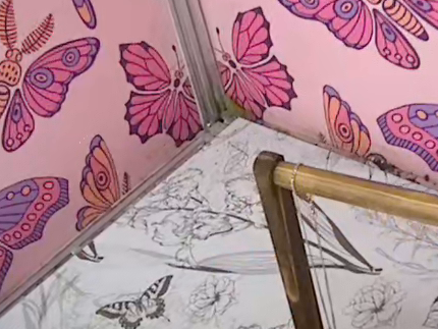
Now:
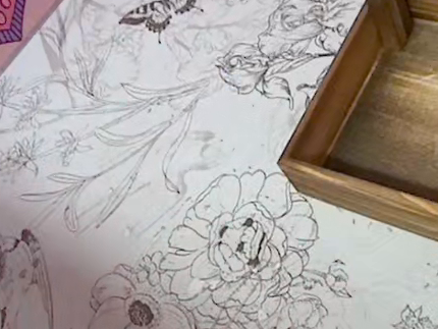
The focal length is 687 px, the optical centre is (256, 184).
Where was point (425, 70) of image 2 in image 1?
out of view
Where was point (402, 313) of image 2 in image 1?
out of view
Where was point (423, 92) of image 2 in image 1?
out of view
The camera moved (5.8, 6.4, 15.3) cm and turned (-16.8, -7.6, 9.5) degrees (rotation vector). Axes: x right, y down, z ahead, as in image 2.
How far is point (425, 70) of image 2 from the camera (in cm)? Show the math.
Match in image 1: out of view, so can't triangulate
Depth ≈ 45.9 cm
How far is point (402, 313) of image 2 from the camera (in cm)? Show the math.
Match in image 1: out of view, so can't triangulate
Depth ≈ 38.5 cm
